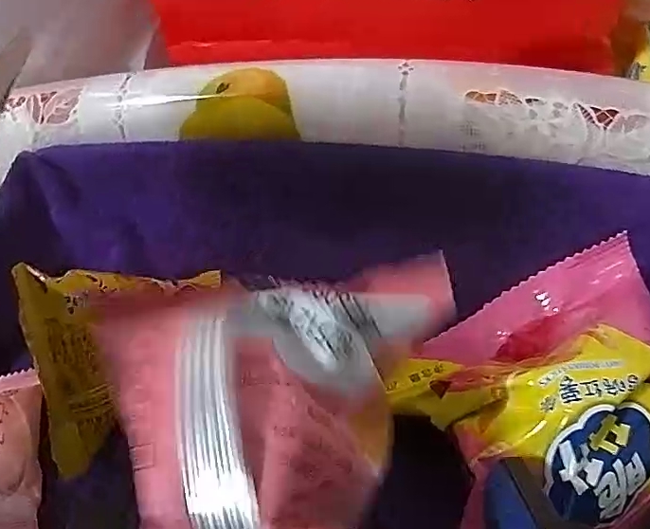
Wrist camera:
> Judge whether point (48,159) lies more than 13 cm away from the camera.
yes
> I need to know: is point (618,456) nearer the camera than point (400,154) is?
yes
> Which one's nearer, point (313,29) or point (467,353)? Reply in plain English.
Point (467,353), I think.
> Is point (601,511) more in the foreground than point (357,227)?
yes
